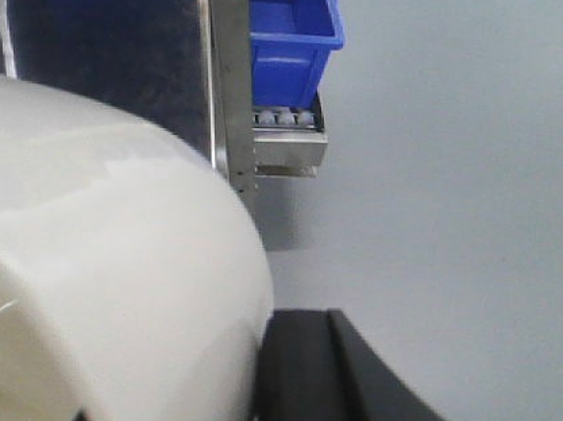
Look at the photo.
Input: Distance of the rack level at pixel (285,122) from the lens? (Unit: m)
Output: 1.285 meters.
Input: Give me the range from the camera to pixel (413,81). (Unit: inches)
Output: 59.6 inches.
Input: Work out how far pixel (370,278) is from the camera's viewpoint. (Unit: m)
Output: 1.233 meters.
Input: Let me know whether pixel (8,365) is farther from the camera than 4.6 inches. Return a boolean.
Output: True
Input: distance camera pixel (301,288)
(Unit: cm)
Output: 122.3 centimeters.
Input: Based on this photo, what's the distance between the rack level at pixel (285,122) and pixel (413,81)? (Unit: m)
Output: 0.386 meters.
